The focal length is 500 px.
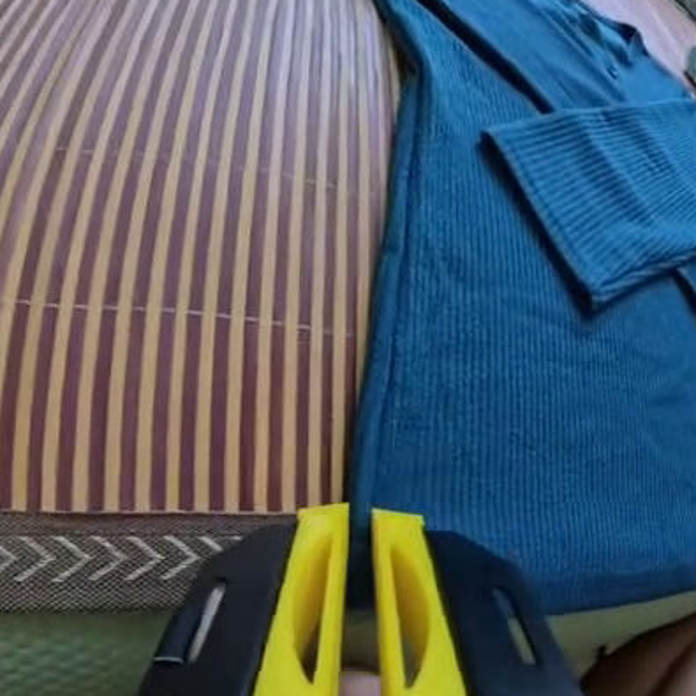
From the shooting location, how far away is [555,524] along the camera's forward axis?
0.259 m

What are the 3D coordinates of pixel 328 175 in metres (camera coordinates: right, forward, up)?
(-0.010, 0.264, 0.093)

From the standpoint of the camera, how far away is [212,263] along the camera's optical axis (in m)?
0.220

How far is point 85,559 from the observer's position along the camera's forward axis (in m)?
0.158

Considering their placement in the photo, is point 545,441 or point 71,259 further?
point 545,441

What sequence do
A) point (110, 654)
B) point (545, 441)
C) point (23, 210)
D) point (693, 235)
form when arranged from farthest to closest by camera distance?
point (693, 235) > point (545, 441) > point (23, 210) > point (110, 654)

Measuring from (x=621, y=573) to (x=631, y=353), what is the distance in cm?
16.1

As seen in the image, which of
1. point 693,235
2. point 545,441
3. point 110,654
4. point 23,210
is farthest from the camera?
point 693,235

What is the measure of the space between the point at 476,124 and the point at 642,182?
0.684ft

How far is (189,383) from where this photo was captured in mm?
198

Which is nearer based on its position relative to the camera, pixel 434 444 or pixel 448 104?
pixel 434 444

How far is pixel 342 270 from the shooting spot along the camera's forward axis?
24.8 cm

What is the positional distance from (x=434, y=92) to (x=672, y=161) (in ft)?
1.166

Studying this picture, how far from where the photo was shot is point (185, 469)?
18.6 centimetres

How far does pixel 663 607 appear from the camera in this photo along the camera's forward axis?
0.330m

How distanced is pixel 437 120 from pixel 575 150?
15.4 centimetres

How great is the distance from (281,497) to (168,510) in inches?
1.87

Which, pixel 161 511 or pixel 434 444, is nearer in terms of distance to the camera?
pixel 161 511

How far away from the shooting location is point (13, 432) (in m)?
0.163

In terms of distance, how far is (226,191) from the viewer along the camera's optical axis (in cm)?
23.5

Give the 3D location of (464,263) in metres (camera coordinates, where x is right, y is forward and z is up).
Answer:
(0.064, 0.279, 0.049)

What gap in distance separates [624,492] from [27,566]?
344 mm

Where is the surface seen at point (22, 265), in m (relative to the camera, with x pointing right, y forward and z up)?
(-0.133, 0.186, 0.044)
